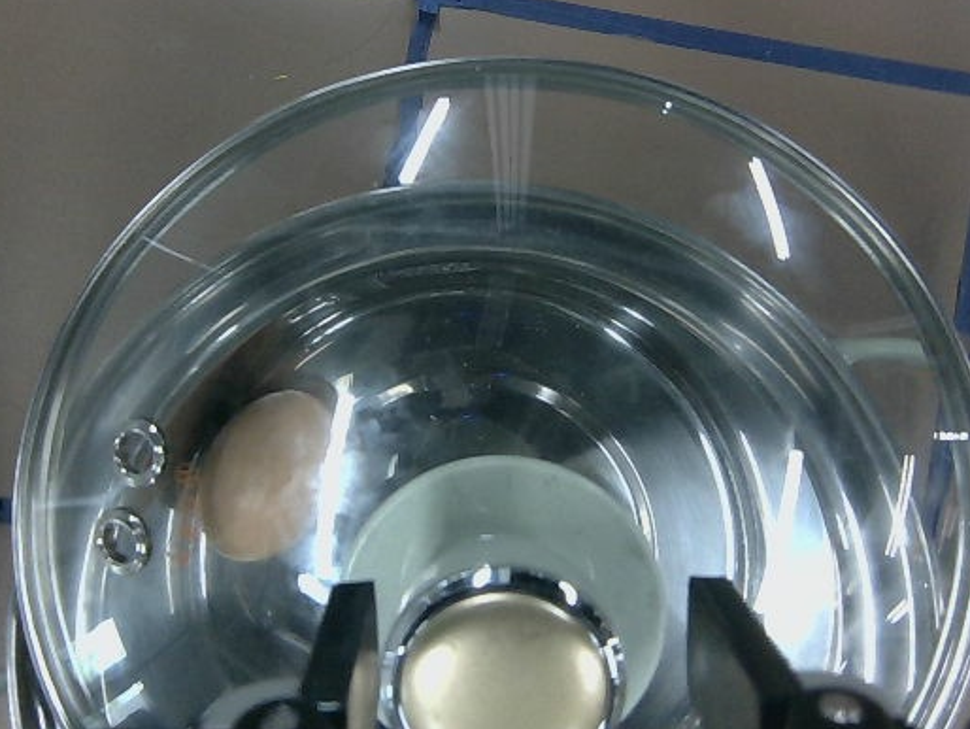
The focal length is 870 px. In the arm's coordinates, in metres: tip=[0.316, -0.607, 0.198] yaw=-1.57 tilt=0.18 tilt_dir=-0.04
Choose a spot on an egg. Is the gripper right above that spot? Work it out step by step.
Egg: at (261, 469)
Spot straight below the gripper: (531, 630)
Gap right in the picture ≈ -0.065 m
Gap up in the picture ≈ 0.023 m
Picture right, in the arm's axes = (cos(yaw), sin(yaw)) = (cos(-1.57), sin(-1.57)) = (0.001, -1.000)
Picture up, in the arm's axes = (-sin(yaw), cos(yaw)) = (1.000, 0.001)
Move = gap right * picture right + gap up * picture up = -0.065 * (0.001, -1.000) + 0.023 * (1.000, 0.001) = (0.023, 0.065) m
New position = tip + move = (0.316, -0.607) + (0.023, 0.065) = (0.339, -0.542) m
Length of the move = sqrt(0.023^2 + 0.065^2) = 0.069 m
Lined up (within 0.02 m)? 0.069 >= 0.02, so no
